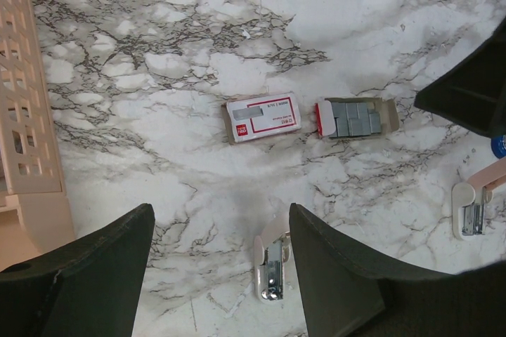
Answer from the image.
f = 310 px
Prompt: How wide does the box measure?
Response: about 0.037 m

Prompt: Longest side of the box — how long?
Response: about 0.070 m

